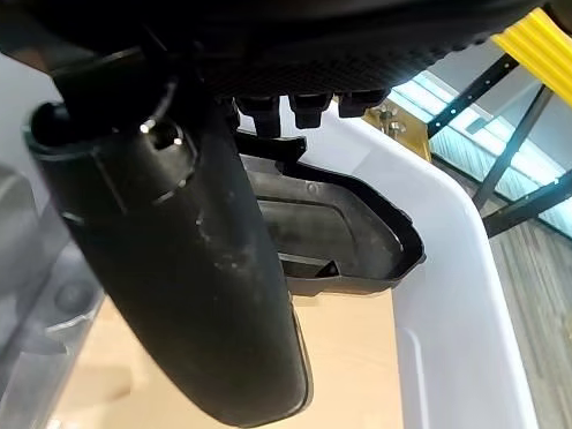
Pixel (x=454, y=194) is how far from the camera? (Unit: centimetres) ~36.7 centimetres
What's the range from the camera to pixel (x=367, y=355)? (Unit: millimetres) ~285 millimetres
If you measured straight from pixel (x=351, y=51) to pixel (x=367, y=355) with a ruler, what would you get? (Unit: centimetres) ~27.5 centimetres
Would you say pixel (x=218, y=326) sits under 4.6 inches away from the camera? Yes
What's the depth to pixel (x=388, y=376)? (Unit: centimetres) ~28.3 centimetres
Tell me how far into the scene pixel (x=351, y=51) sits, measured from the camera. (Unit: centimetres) ~5.5 centimetres
